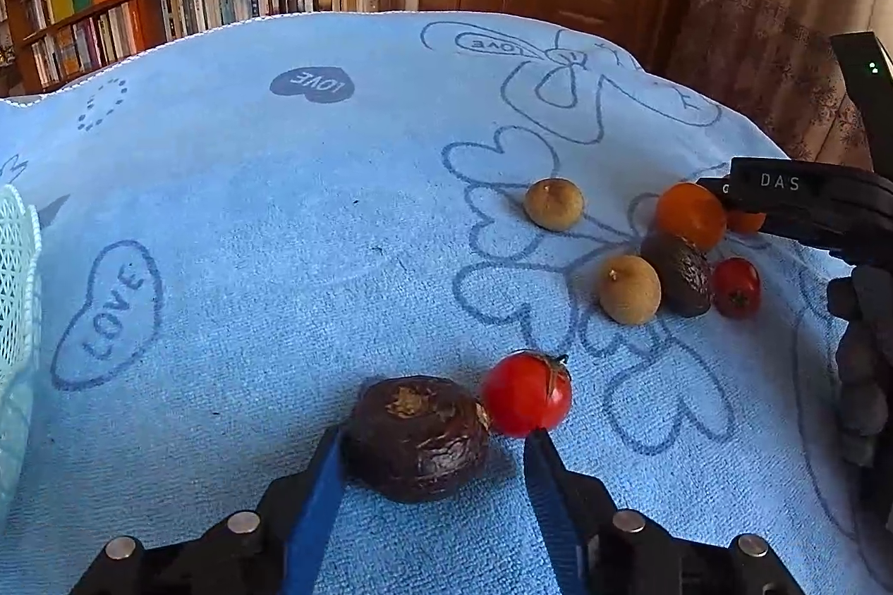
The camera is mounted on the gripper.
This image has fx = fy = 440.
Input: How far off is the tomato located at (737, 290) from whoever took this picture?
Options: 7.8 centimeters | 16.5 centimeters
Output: 16.5 centimeters
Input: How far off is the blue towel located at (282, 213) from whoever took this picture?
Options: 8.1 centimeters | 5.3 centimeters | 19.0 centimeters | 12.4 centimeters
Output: 19.0 centimeters
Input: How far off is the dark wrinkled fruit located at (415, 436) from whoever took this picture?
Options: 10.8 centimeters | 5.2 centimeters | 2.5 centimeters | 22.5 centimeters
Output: 10.8 centimeters
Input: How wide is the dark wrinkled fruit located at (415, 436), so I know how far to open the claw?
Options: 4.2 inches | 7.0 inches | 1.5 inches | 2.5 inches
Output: 1.5 inches
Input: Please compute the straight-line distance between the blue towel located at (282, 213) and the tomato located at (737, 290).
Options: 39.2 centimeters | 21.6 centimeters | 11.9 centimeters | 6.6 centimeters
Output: 21.6 centimeters
